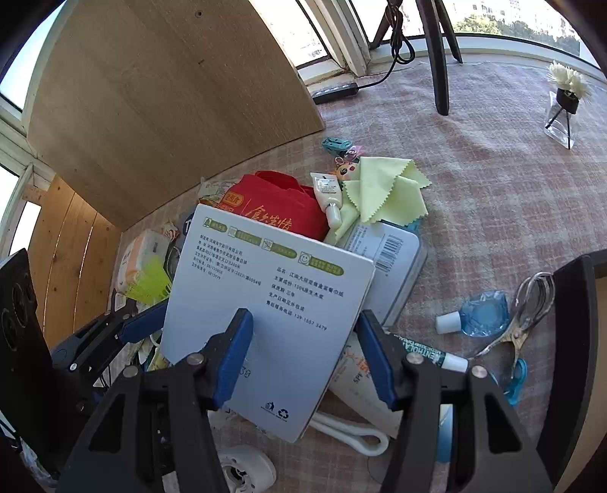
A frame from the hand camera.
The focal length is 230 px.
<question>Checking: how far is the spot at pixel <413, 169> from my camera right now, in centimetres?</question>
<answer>Close to 18.6 centimetres.</answer>
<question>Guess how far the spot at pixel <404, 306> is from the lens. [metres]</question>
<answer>Close to 0.147 metres.</answer>
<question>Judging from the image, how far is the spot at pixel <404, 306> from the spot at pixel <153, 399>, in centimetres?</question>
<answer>Estimated: 15.2 centimetres.</answer>
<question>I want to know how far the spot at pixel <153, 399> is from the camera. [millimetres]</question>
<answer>It's 61 millimetres away.</answer>
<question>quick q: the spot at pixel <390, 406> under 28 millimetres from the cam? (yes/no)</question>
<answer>No</answer>
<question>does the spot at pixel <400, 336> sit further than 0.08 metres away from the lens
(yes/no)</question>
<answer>Yes</answer>
